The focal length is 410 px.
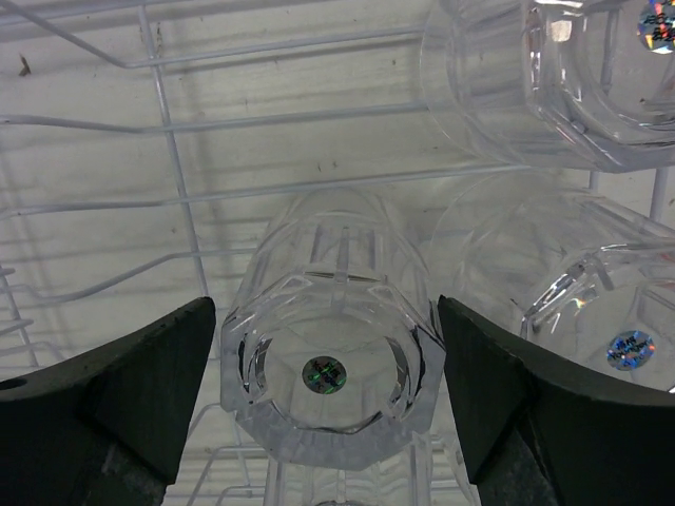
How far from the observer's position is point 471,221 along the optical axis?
213 mm

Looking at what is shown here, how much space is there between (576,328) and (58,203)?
25.1cm

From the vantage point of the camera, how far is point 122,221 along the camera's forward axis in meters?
0.224

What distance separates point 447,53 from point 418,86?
0.063ft

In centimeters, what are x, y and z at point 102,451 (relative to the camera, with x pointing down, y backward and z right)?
(3.9, -8.1, -4.8)

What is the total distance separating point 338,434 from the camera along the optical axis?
12.2 centimetres

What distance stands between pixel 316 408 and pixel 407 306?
4.1 cm

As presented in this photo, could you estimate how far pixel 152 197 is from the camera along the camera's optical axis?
8.62 inches

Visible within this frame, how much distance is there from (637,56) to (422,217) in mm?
129

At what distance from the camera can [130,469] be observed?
0.302ft

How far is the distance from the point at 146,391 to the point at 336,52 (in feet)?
0.535

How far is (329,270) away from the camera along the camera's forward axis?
109 millimetres

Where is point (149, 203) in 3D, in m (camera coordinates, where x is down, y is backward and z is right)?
(-0.028, -0.219, -0.104)

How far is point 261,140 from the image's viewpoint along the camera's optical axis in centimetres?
20.6

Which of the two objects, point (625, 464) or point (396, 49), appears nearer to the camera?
point (625, 464)

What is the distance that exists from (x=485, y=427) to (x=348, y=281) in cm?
4.9

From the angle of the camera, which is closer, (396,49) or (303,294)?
(303,294)

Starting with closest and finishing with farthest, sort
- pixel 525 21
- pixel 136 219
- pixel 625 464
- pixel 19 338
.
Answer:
pixel 625 464 → pixel 525 21 → pixel 136 219 → pixel 19 338

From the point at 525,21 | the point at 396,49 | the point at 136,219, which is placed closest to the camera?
the point at 525,21

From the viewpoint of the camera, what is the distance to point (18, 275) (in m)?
0.239

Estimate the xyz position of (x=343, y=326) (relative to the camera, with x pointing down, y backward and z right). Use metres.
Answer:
(0.019, -0.110, 0.000)

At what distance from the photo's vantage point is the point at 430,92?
0.194m

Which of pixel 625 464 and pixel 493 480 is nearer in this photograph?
pixel 625 464
